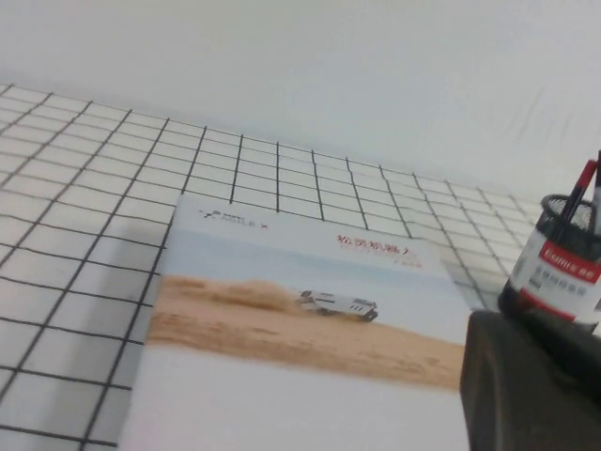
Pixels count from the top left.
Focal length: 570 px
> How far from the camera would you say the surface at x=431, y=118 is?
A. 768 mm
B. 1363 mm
A
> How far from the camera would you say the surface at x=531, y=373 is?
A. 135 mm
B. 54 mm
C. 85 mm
C
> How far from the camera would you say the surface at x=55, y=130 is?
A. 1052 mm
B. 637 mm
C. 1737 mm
B
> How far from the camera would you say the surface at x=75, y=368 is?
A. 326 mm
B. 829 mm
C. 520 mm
A
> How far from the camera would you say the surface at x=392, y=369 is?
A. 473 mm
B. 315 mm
B
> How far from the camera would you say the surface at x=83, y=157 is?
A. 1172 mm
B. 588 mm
B
